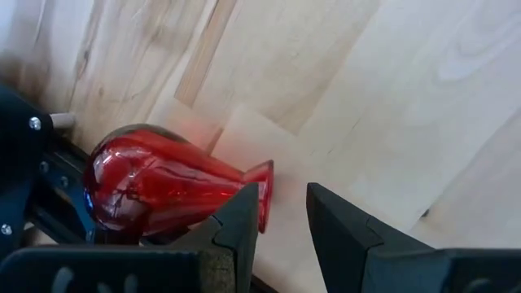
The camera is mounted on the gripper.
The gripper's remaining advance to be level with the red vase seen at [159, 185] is 3cm.
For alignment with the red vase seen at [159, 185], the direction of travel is left.
